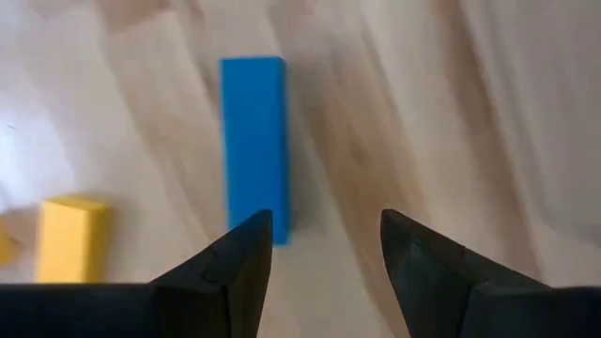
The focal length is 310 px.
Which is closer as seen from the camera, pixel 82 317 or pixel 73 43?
pixel 82 317

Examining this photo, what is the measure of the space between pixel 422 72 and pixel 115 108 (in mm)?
164

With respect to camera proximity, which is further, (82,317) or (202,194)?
(202,194)

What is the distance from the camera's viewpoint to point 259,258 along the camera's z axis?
0.266 ft

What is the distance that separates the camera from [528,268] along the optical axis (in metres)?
0.159

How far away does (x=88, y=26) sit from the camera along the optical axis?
162mm

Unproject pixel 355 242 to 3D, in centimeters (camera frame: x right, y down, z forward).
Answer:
(2.9, 3.9, 16.5)

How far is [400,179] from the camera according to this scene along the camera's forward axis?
159 mm

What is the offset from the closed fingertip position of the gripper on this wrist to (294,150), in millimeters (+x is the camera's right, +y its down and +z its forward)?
(-14, -30, 52)

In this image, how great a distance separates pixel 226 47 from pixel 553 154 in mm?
174

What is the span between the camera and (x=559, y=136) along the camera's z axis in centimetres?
14.9

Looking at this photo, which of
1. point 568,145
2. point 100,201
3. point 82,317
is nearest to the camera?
point 82,317

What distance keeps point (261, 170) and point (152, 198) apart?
0.074m

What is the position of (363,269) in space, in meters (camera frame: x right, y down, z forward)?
(0.034, 0.054, 0.167)

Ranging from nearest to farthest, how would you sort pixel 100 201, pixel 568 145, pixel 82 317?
pixel 82 317 → pixel 568 145 → pixel 100 201

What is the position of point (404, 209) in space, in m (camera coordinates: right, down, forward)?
(0.054, 0.020, 0.161)

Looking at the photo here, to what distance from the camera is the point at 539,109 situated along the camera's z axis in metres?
0.148

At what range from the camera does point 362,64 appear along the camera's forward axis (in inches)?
5.99

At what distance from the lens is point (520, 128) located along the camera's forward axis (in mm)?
150

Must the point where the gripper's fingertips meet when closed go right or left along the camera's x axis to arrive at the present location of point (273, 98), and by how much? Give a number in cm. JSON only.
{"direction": "left", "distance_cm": 2.3}

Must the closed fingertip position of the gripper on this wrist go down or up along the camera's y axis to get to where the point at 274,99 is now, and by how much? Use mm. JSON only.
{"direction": "up", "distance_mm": 52}

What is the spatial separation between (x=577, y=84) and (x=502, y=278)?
139 millimetres

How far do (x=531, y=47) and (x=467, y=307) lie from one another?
14.3cm

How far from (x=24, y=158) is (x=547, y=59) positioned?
0.934 ft

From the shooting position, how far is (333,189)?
162 millimetres

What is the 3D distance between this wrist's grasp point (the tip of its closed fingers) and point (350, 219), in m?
0.057
